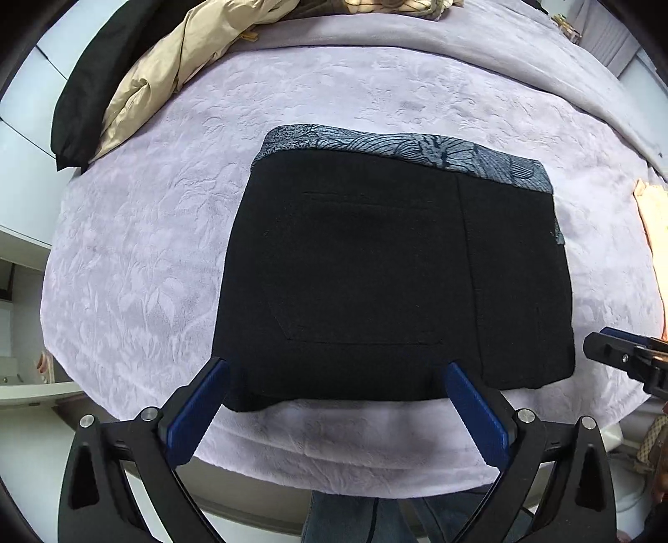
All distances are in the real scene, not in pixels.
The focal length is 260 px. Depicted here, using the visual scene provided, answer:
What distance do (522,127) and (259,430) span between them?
16.90 inches

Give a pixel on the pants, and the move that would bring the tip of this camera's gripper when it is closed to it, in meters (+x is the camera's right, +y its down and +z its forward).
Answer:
[376,272], offset (0.023, -0.041, 0.005)

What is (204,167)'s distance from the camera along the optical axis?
9.30 inches

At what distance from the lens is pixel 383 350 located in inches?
5.01

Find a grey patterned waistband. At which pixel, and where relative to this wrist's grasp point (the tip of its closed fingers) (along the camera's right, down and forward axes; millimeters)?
[401, 146], offset (47, -128, 24)

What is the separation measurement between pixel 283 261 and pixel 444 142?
144mm

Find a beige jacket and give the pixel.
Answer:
(167,75)

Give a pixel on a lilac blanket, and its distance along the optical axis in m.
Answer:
(146, 259), 0.222 m

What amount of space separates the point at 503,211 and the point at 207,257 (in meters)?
0.25

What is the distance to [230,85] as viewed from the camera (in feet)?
0.82

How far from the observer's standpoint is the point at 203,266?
0.711 feet

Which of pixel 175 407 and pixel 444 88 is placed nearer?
pixel 175 407

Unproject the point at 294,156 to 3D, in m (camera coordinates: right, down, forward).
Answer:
(-0.025, -0.084, 0.154)

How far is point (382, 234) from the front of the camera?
139mm

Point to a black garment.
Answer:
(88, 88)

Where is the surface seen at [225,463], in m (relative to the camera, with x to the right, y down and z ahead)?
(-0.095, 0.158, 0.173)

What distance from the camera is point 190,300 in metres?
0.21

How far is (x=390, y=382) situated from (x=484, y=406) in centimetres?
6.2

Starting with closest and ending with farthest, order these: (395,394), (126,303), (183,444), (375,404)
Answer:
(183,444), (395,394), (375,404), (126,303)

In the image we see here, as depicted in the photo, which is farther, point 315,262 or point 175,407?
point 315,262

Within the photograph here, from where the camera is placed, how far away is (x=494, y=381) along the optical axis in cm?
12.0

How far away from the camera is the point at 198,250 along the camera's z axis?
220 mm
